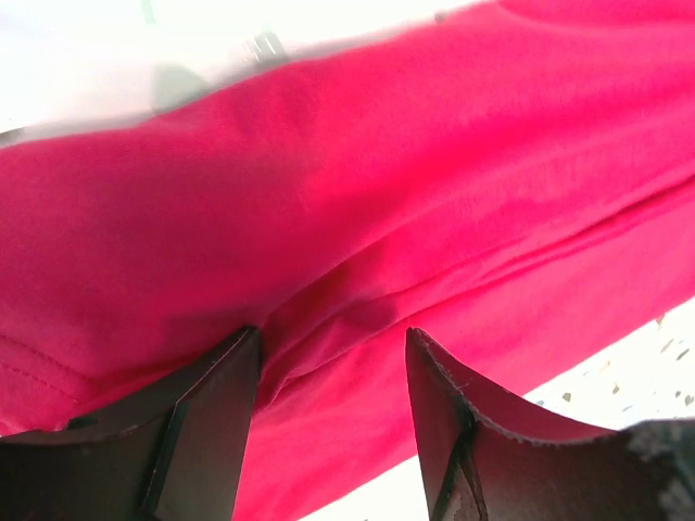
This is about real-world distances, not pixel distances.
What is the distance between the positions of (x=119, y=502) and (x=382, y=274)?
99 millimetres

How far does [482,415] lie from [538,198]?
112mm

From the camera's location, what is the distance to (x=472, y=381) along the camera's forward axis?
0.094 meters

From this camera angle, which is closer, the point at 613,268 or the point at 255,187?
the point at 255,187

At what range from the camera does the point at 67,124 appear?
0.098 m

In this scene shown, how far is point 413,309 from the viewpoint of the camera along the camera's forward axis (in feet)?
0.520

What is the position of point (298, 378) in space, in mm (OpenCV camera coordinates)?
(-20, 41, 152)

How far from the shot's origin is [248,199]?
114 mm

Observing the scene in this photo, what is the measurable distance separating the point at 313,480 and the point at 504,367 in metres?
0.106

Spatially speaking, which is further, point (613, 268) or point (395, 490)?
point (395, 490)

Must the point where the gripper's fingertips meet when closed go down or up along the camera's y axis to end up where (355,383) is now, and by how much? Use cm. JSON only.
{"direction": "down", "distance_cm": 2.2}

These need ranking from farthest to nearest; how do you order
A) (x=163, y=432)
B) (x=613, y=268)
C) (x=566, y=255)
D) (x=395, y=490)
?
(x=395, y=490), (x=613, y=268), (x=566, y=255), (x=163, y=432)

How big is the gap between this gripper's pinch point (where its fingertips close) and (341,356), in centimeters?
1.3

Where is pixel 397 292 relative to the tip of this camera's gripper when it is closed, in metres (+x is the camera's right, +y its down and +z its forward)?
(0.024, -0.014, 0.004)

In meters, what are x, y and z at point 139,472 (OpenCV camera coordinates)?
(-0.033, 0.032, 0.063)

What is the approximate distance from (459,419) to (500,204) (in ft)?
0.324

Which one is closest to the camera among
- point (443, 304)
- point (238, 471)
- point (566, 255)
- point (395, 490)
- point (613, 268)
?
point (238, 471)

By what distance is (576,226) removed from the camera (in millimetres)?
182

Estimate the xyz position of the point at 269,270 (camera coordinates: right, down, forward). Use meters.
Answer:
(-0.025, 0.002, 0.126)

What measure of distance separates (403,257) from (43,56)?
0.109m

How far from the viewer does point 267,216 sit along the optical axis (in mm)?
118

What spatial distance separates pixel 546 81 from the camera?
0.139m

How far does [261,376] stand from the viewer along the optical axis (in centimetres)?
14.3

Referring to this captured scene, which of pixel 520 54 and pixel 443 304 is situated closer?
pixel 520 54

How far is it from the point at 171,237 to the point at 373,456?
147mm

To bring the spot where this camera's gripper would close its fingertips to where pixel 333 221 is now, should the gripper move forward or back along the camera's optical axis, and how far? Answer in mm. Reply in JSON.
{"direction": "back", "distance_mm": 23}

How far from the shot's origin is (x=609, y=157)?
0.169 meters
